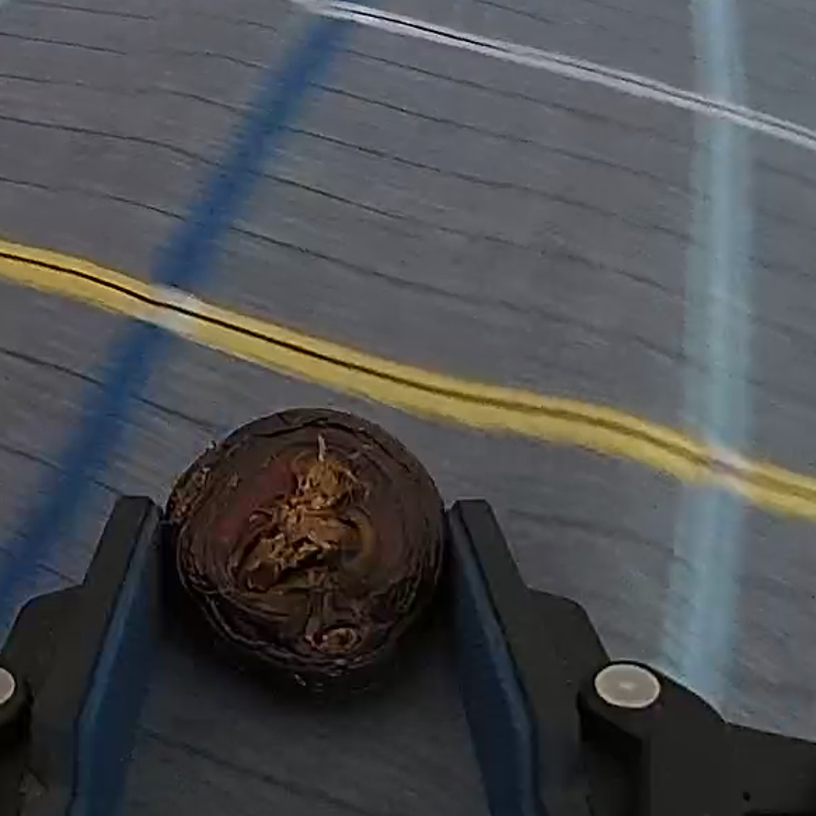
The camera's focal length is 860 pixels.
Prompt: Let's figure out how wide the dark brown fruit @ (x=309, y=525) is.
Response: 3.4 cm

